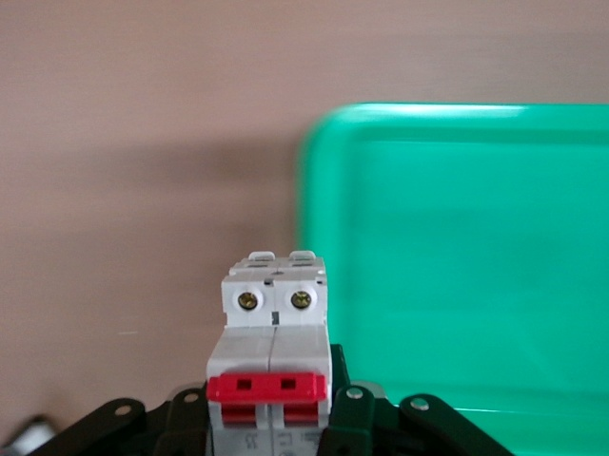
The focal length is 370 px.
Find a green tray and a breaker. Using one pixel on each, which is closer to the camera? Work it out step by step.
Green tray: pixel (457, 257), depth ≈ 26.5 cm
Breaker: pixel (271, 332), depth ≈ 12.1 cm
Compare the depths: 12.1 < 26.5
Closer to the camera: breaker
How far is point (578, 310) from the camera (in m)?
0.27
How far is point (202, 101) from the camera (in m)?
0.24
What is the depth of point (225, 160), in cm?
25.5
